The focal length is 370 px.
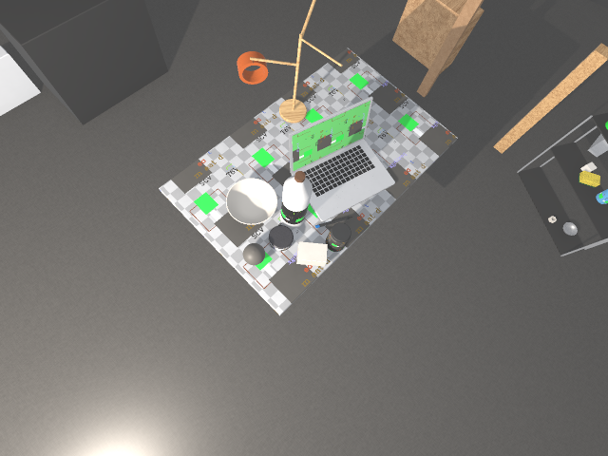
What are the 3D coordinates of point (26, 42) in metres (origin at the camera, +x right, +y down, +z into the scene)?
(-1.332, -0.890, 1.757)

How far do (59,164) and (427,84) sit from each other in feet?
8.089

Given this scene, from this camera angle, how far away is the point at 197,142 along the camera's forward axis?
2.377 m

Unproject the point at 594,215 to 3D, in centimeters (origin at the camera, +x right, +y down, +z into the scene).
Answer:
(167.0, -7.4, 210.9)

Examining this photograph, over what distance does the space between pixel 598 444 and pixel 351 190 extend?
2026mm

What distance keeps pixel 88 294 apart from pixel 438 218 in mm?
2109

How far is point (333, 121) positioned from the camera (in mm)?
1249

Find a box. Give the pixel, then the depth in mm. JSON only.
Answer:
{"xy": [312, 254], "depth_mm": 1211}

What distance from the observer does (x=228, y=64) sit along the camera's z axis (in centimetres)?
262.0

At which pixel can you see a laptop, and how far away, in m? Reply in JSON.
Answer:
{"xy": [338, 161], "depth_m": 1.396}

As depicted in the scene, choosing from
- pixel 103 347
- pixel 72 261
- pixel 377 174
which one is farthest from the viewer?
pixel 72 261

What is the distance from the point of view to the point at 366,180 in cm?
138.0

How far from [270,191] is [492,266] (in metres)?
1.664

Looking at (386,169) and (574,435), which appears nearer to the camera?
(386,169)

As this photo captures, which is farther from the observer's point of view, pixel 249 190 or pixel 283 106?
pixel 283 106

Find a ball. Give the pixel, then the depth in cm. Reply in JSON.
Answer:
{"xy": [254, 254], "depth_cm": 117.7}

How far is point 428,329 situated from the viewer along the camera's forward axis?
6.912 feet

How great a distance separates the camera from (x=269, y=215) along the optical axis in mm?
1272

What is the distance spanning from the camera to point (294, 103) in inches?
55.61

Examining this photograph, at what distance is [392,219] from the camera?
232.3 cm
